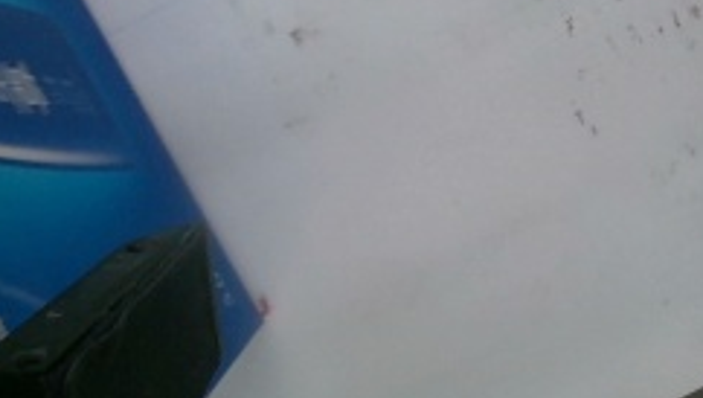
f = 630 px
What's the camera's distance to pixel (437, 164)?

Somewhere near 31.2 cm.

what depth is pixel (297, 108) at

It's about 31.4 cm away.

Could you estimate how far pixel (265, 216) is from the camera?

32.2 cm.

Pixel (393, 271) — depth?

It's roughly 32.1 cm from the lens.

